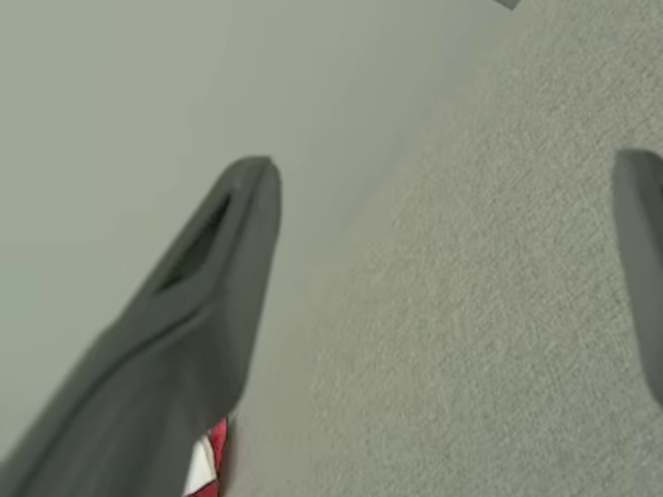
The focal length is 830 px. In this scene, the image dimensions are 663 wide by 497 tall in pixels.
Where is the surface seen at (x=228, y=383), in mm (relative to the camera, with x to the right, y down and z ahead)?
(-10, 14, 93)

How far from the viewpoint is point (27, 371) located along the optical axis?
45.45 inches

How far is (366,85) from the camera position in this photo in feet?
2.711

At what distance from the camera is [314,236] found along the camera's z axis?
3.179ft

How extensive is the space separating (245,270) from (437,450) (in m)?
0.250

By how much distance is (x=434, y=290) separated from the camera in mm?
382

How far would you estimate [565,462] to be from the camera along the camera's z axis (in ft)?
0.859

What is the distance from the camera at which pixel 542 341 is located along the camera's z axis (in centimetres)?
29.0

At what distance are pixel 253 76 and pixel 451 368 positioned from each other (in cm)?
54.4

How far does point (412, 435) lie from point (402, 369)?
0.124ft

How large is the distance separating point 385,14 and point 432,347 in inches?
19.11

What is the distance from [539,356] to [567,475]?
0.044m

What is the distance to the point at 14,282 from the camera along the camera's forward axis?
41.09 inches

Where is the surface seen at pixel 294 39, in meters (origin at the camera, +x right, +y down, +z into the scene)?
(-0.035, -0.202, 0.795)

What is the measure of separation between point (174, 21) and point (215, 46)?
0.147 ft

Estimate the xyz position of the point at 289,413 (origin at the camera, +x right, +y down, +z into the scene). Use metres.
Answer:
(-0.022, 0.093, 0.507)

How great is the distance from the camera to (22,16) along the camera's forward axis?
0.794 m

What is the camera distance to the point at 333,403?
44.3cm
